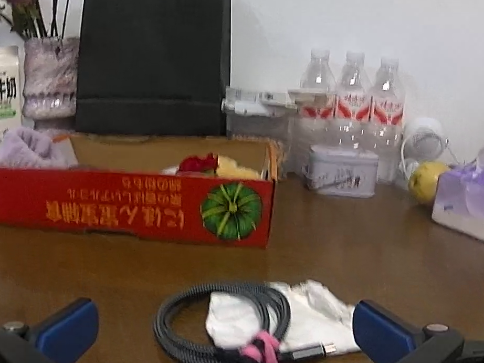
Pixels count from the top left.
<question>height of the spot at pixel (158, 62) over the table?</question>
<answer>It's 18.4 centimeters up.</answer>
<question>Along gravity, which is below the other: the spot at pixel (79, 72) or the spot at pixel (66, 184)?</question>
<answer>It's the spot at pixel (66, 184).</answer>
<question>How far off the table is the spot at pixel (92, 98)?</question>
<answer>It's 12.6 centimeters up.</answer>
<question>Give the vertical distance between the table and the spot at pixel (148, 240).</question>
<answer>Its height is 0.0 centimeters.</answer>
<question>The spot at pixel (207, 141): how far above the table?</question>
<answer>Its height is 6.6 centimeters.</answer>
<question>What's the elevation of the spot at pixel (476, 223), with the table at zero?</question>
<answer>It's 1.9 centimeters up.</answer>
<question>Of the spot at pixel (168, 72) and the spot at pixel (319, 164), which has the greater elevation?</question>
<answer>It's the spot at pixel (168, 72).</answer>
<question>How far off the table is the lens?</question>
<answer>It's 16.1 centimeters up.</answer>
